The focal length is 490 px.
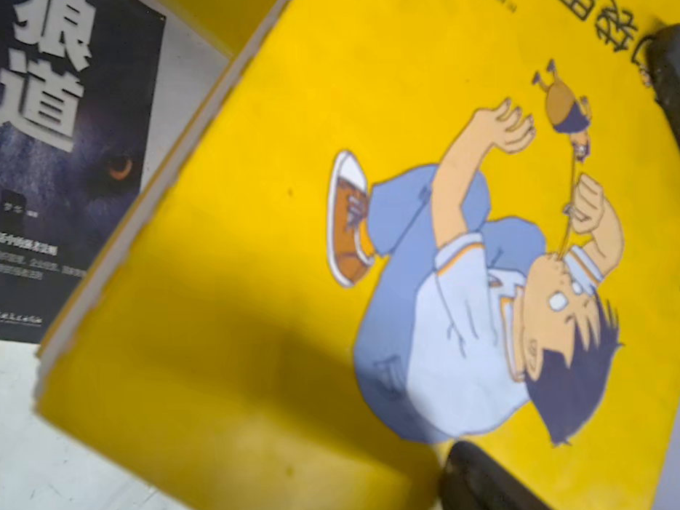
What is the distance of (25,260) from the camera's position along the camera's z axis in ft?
0.713

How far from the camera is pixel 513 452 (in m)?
0.128

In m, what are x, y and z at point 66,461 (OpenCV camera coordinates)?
(-0.147, 0.105, 0.249)

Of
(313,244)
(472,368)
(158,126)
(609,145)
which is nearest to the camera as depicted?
(313,244)

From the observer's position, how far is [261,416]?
88mm

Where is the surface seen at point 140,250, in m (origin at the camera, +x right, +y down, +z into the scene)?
(-0.032, 0.000, 0.074)

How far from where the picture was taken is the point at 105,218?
26.4cm

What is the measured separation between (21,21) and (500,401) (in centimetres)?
26.6

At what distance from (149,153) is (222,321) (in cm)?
27.7

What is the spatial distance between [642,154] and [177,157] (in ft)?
0.438

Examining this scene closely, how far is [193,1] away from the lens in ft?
1.227

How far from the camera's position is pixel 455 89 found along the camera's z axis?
12.0cm

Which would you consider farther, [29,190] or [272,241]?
[29,190]

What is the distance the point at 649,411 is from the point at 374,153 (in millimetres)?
102

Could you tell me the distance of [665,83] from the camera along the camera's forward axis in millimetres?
165

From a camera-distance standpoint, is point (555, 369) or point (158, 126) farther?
point (158, 126)

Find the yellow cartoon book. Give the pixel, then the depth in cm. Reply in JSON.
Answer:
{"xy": [422, 141], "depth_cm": 11.4}

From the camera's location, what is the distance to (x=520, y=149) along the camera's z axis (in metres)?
0.133
